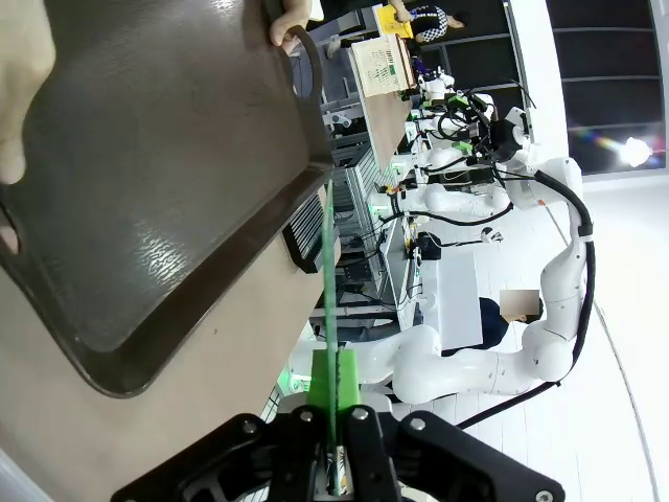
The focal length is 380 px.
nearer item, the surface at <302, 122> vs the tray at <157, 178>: tray at <157, 178>
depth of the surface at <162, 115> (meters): 0.274
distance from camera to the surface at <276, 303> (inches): 27.9
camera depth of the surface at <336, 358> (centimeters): 12.9
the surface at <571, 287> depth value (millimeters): 716
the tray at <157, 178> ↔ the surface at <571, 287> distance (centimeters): 80.5
